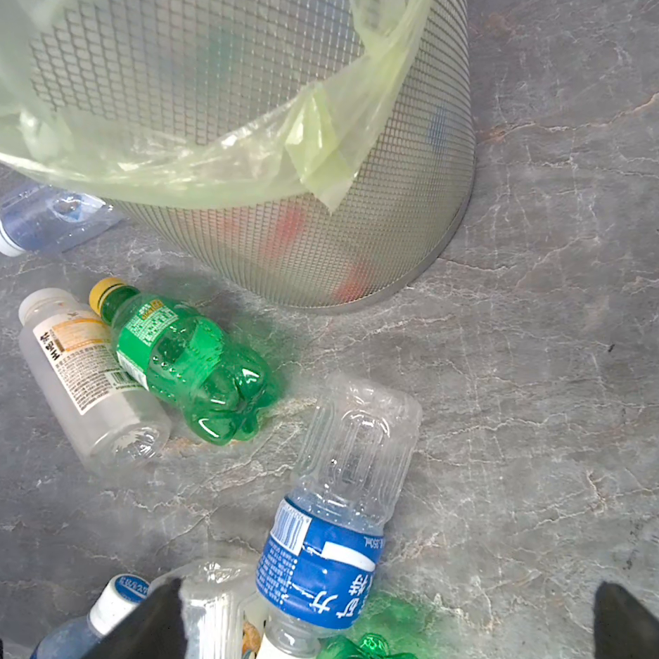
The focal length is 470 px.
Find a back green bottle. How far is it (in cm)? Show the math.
Pixel: (179, 358)
Opposite edges: (152, 392), (214, 322)
Span in pixels = √((214 - 152)² + (392 - 322)²) = 94 px
True span ≈ 5.8 cm
Depth = focal length · true span / span in pixels = 470 · 5.8 / 94 = 29.0 cm
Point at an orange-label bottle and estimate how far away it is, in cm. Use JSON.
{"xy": [85, 380], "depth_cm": 32.1}
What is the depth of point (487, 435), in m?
0.297
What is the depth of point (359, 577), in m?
0.250
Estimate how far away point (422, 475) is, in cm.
30.1
